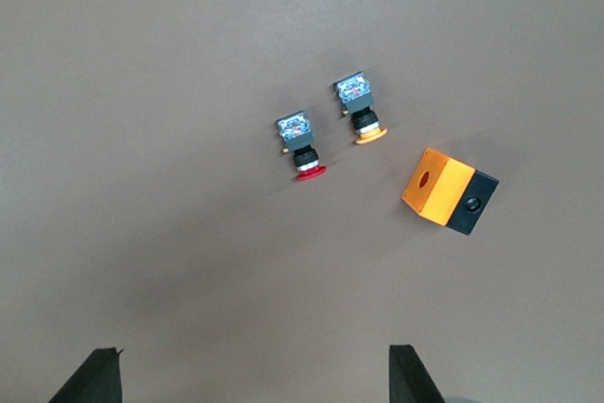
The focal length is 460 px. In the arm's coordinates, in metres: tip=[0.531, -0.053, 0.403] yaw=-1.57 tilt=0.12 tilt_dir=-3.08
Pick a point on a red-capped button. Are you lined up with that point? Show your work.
Red-capped button: pixel (301, 146)
Spot straight below the gripper: (269, 158)
Gap right in the picture ≈ 0.037 m
Gap up in the picture ≈ 0.018 m
Picture right, in the arm's axes = (cos(yaw), sin(yaw)) = (cos(-1.57), sin(-1.57)) = (0.001, -1.000)
Picture up, in the arm's axes = (-sin(yaw), cos(yaw)) = (1.000, 0.001)
Move = gap right × picture right + gap up × picture up = 0.037 × (0.001, -1.000) + 0.018 × (1.000, 0.001) = (0.018, -0.037) m
Goal = tip + move = (0.531, -0.053) + (0.018, -0.037) = (0.549, -0.090) m
Distance to move = √(0.018² + (-0.037)²) = 0.041 m
Lined up (within 0.02 m)? 0.041 ≥ 0.02, so no
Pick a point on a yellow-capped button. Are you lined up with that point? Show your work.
Yellow-capped button: pixel (361, 107)
Spot straight below the gripper: (269, 158)
Gap right in the picture ≈ 0.106 m
Gap up in the picture ≈ 0.062 m
Picture right, in the arm's axes = (cos(yaw), sin(yaw)) = (cos(-1.57), sin(-1.57)) = (0.001, -1.000)
Picture up, in the arm's axes = (-sin(yaw), cos(yaw)) = (1.000, 0.001)
Move = gap right × picture right + gap up × picture up = 0.106 × (0.001, -1.000) + 0.062 × (1.000, 0.001) = (0.062, -0.106) m
Goal = tip + move = (0.531, -0.053) + (0.062, -0.106) = (0.593, -0.159) m
Distance to move = √(0.062² + (-0.106)²) = 0.123 m
Lined up (within 0.02 m)? 0.123 ≥ 0.02, so no
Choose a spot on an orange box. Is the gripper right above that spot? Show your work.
Orange box: pixel (445, 190)
Spot straight below the gripper: (269, 158)
Gap right in the picture ≈ 0.194 m
Gap up in the picture ≈ -0.025 m
Picture right, in the arm's axes = (cos(yaw), sin(yaw)) = (cos(-1.57), sin(-1.57)) = (0.001, -1.000)
Picture up, in the arm's axes = (-sin(yaw), cos(yaw)) = (1.000, 0.001)
Move = gap right × picture right + gap up × picture up = 0.194 × (0.001, -1.000) + (-0.025) × (1.000, 0.001) = (-0.025, -0.194) m
Goal = tip + move = (0.531, -0.053) + (-0.025, -0.194) = (0.506, -0.247) m
Distance to move = √((-0.025)² + (-0.194)²) = 0.196 m
Lined up (within 0.02 m)? 0.196 ≥ 0.02, so no
